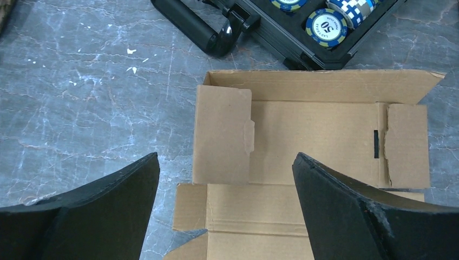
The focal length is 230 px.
Query: To get the black case near (x=257, y=19) over to the box near (x=343, y=116), would it have to go right or left in the image?
A: left
B: right
Result: B
Query: quick one: in the image, would the black case near (x=257, y=19) go down or up to get to the box near (x=343, y=116)?
A: down
B: up
Result: A
Query: Advancing 20 centimetres: do the gripper fingertips pass the black case near (x=257, y=19)?
A: Yes
B: No
Result: A
